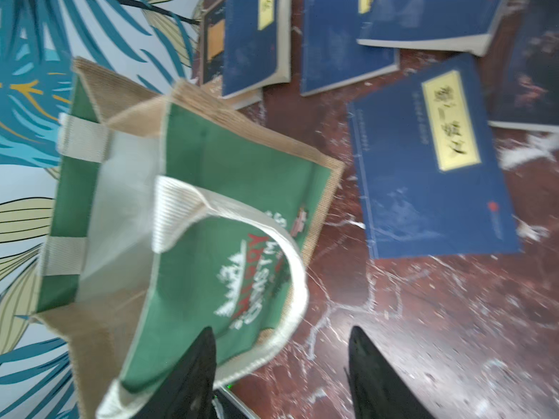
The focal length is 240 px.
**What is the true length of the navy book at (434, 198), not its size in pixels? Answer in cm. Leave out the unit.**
18.3

